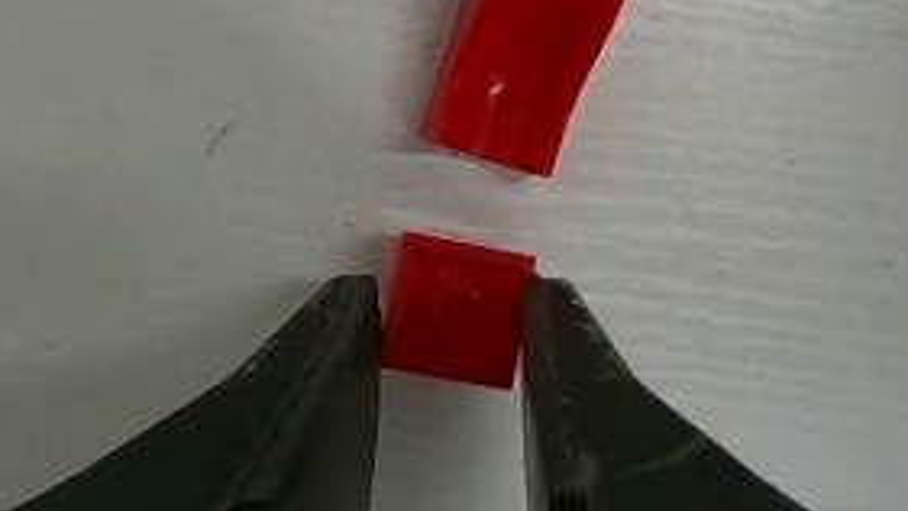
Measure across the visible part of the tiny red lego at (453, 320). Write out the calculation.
Actual size ≈ 1.6 cm
Edges: (443, 381), (466, 243)
Size in pixels = sqrt((466 - 443)^2 + (381 - 243)^2) = 140 px
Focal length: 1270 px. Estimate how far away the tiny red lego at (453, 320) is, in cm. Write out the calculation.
Depth = focal length * actual size / size in pixels = 1270 * 1.6 / 140 = 14.5 cm
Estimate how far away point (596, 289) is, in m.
0.164
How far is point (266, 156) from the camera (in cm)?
15.4
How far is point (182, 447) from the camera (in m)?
0.093
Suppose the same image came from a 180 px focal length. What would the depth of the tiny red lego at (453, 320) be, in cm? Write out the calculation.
Depth = focal length * actual size / size in pixels = 180 * 1.6 / 140 = 2.1 cm
